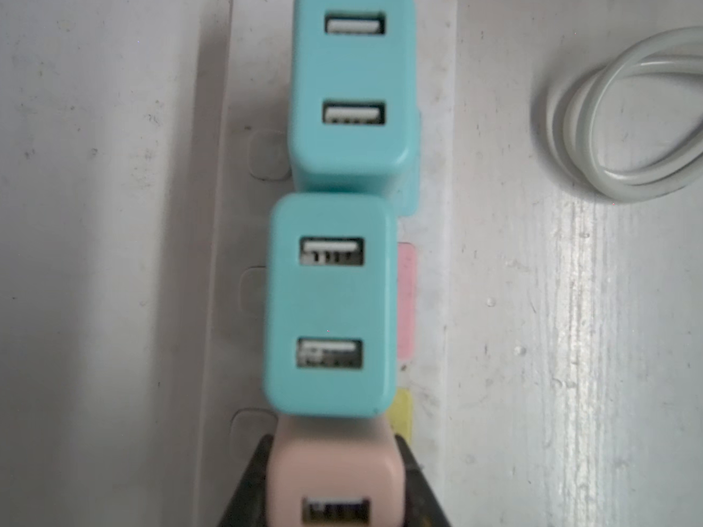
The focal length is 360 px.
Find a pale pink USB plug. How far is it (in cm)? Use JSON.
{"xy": [335, 470], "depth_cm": 6.5}
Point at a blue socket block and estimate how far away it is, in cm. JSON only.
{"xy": [331, 268], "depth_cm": 6.9}
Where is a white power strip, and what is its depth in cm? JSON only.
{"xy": [254, 177], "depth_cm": 12.7}
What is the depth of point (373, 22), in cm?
7.4
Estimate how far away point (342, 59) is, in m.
0.072
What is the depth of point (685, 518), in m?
0.133
